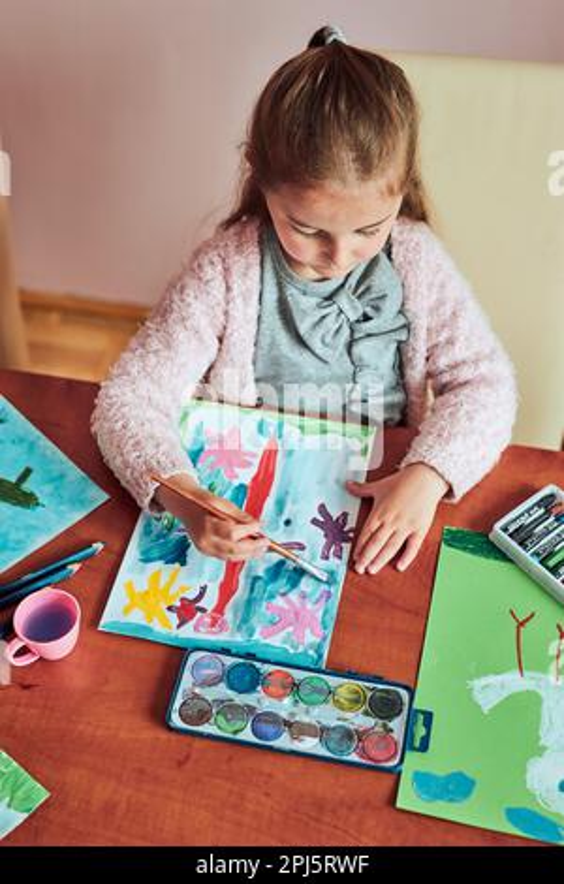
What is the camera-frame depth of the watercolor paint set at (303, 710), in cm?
82.0
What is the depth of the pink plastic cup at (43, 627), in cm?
86.7
